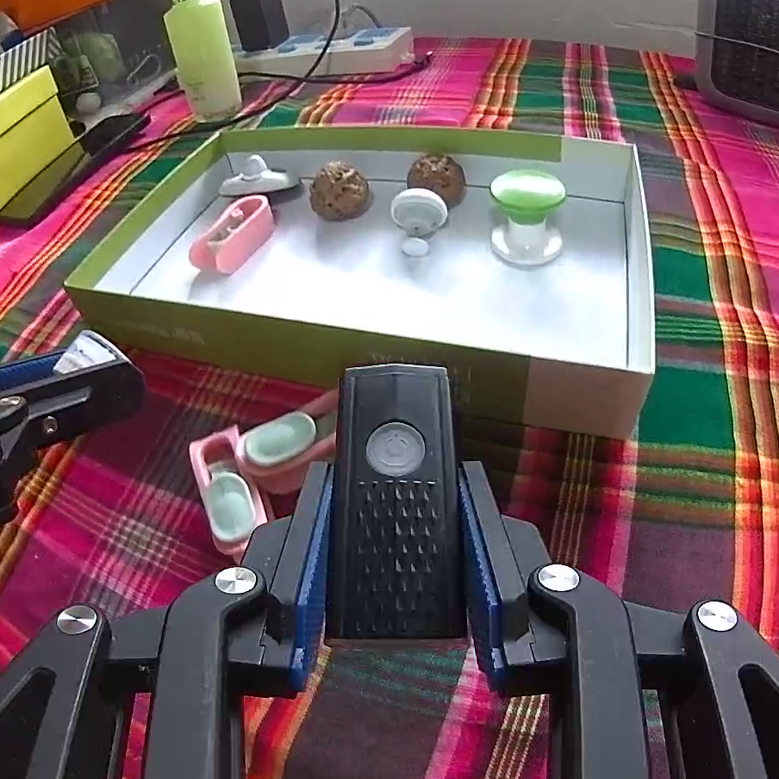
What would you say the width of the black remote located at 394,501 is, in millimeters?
26 millimeters or so.
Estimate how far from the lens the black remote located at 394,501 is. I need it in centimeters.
10.6 centimeters, roughly.
